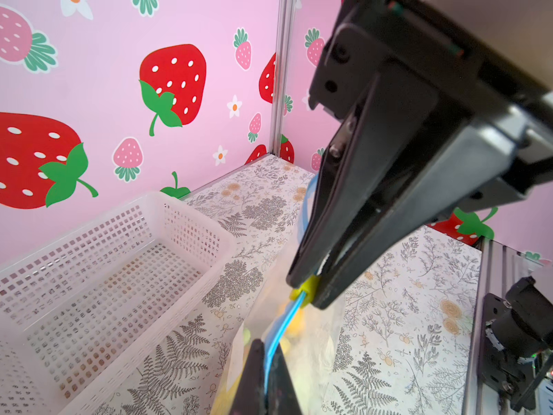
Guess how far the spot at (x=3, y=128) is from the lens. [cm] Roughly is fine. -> About 36 centimetres.
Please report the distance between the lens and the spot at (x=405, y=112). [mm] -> About 79 millimetres.
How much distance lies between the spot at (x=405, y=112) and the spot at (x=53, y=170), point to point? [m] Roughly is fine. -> About 0.60 metres.
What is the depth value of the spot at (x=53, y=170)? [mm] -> About 433 millimetres.
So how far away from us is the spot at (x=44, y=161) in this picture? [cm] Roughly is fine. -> About 42 centimetres.
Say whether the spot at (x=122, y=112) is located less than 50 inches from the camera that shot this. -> Yes.
